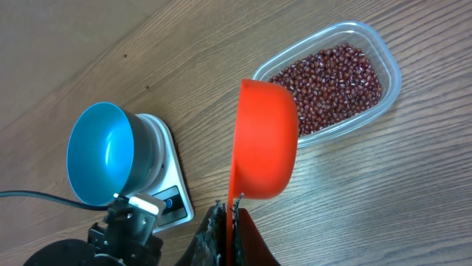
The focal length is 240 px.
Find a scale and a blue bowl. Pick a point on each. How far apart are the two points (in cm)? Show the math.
Scale: pixel (164, 185), depth ≈ 41.5 cm
Blue bowl: pixel (110, 154), depth ≈ 45.6 cm
Difference in the image plane ≈ 12.6 cm
Depth difference = 45.6 − 41.5 = 4.1 cm
Distance = √(difference in the image plane² + depth difference²) = √(12.6² + 4.1²) = 13.3 cm
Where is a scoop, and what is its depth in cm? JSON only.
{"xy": [266, 128], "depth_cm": 9.4}
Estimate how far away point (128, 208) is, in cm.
29.4
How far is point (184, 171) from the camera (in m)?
0.429
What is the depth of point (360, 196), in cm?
30.5
